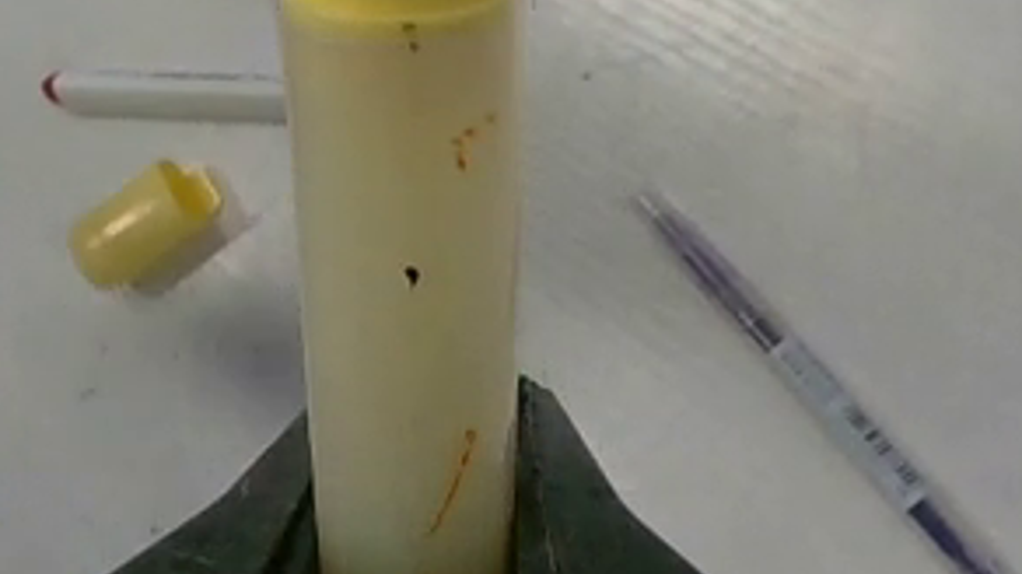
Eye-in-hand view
<question>Would the stubby yellow pen seen at <400, 1> need a longer hook than the yellow cap seen at <134, 232> to pull it in to the camera?
(A) no (B) yes</question>
<answer>(A) no</answer>
<question>Does a rightward nudge carry the yellow cap seen at <134, 232> toward the centre or away from the centre of the image?
(A) away from the centre (B) toward the centre</question>
<answer>(B) toward the centre</answer>
<question>Pulled directly away from the camera, would the yellow cap seen at <134, 232> lead the way ahead of the stubby yellow pen seen at <400, 1>?
(A) no (B) yes</question>
<answer>(B) yes</answer>
<question>With y pointing up, when moving the mouse from the stubby yellow pen seen at <400, 1> to the blue pen seen at <803, 372>, is the vertical offset positive or negative?
(A) positive (B) negative</question>
<answer>(B) negative</answer>
<question>Which of the stubby yellow pen seen at <400, 1> or the yellow cap seen at <134, 232> would come nearer the other if slid rightward in the camera's view?
(A) the stubby yellow pen (B) the yellow cap</question>
<answer>(B) the yellow cap</answer>
<question>Viewed from the camera, which direction does the blue pen seen at <803, 372> move if it trades places with the stubby yellow pen seen at <400, 1>: left or right?
(A) right (B) left</question>
<answer>(B) left</answer>
